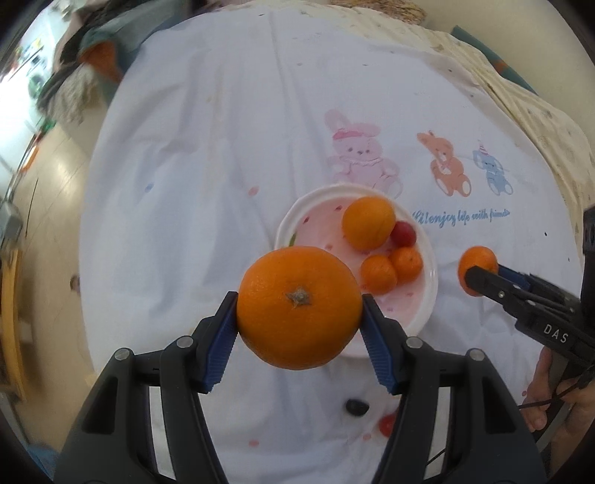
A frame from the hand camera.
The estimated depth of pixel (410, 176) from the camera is 31cm.
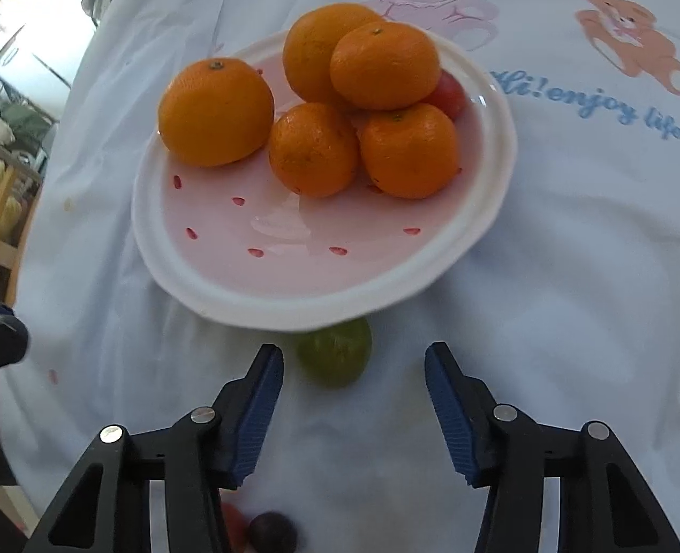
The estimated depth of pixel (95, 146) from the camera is 20cm.
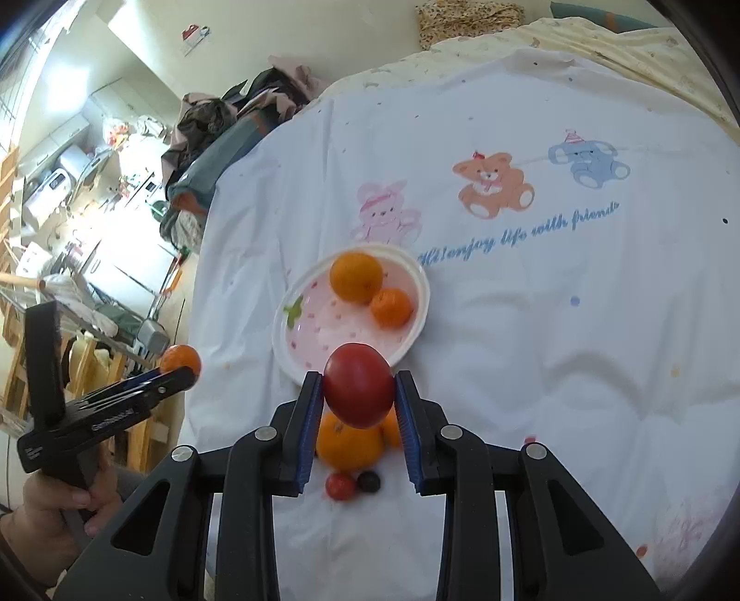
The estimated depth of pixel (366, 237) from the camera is 40cm.
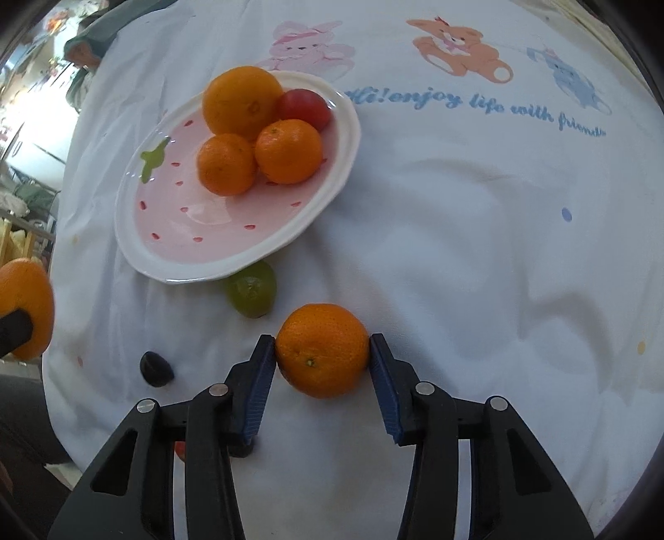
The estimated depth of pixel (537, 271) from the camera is 11cm.
